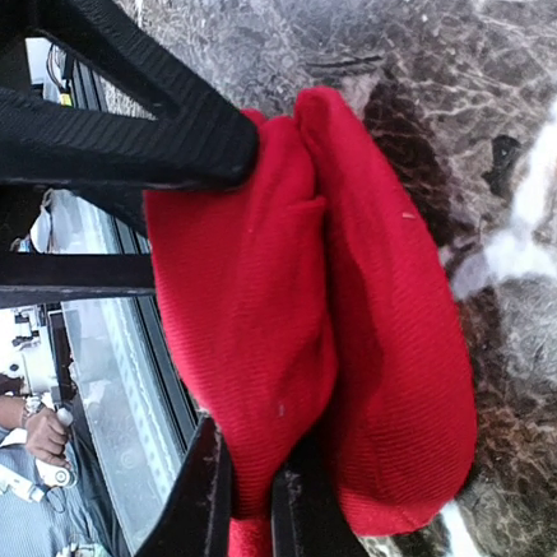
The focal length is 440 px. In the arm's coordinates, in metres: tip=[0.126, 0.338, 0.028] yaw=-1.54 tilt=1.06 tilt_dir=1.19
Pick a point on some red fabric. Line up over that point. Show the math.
Red fabric: at (309, 314)
Going straight down, the gripper lands at: (337, 403)
Gap right in the image ≈ 0.008 m (measured in the arm's xy plane; from this camera angle, the point appears left of the landing spot)
Gap up in the image ≈ 0.025 m
Image right, in the arm's axes = (cos(yaw), sin(yaw)) = (cos(-1.54), sin(-1.54)) = (0.031, -1.000)
Image up, in the arm's axes = (-sin(yaw), cos(yaw)) = (1.000, 0.031)
Move = gap right × image right + gap up × image up = 0.008 × (0.031, -1.000) + 0.025 × (1.000, 0.031) = (0.025, -0.007) m
Target = tip + move = (0.126, 0.338) + (0.025, -0.007) = (0.151, 0.331) m
Distance to move = √(0.025² + (-0.007)²) = 0.026 m
Lined up to begin with (within 0.02 m)? 0.026 ≥ 0.02, so no
